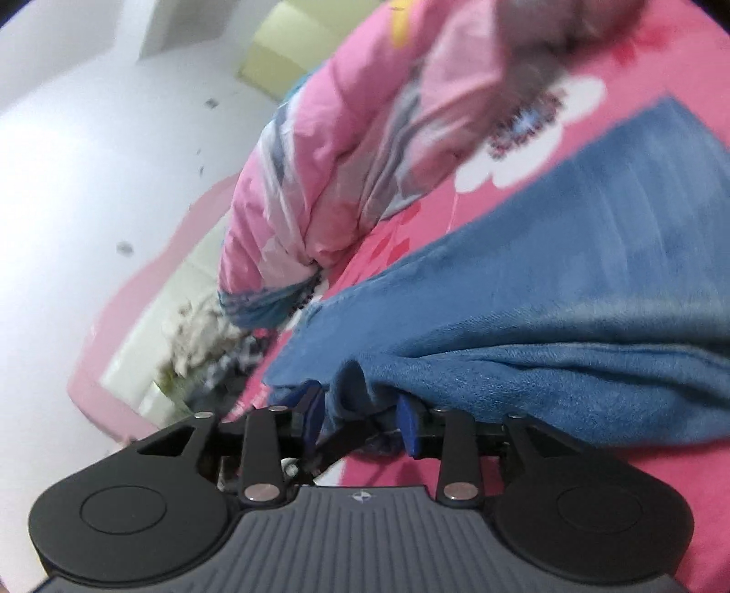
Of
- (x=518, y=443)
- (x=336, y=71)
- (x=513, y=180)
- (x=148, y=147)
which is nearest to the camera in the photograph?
(x=518, y=443)

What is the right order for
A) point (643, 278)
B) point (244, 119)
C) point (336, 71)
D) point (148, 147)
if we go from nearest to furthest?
point (643, 278) < point (336, 71) < point (148, 147) < point (244, 119)

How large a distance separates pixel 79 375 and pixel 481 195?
4.490 ft

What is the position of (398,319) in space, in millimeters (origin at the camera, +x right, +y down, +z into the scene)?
(30, 7, 273)

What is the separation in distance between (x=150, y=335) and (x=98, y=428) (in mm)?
426

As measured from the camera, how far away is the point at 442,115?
1.326ft

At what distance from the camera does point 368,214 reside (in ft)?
1.937

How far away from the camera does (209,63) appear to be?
1.890 m

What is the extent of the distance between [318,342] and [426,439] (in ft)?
0.975

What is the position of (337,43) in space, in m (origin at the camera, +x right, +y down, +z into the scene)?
(-0.156, -1.714, 1.679)

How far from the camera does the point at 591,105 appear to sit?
0.227 meters

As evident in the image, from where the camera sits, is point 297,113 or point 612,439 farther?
point 297,113

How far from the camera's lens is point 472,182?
14.89 inches

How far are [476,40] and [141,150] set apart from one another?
181.1 centimetres

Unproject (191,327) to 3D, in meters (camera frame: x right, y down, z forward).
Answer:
(-0.535, 0.054, 0.978)

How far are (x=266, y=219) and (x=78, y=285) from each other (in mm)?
1105

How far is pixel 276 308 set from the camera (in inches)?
30.05

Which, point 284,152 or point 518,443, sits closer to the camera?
point 518,443

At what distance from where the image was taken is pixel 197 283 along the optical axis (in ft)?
4.242

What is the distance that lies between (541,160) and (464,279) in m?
0.158

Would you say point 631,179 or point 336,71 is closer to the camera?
point 631,179

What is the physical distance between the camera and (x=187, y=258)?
132.0 cm

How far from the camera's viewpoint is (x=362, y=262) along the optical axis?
551mm
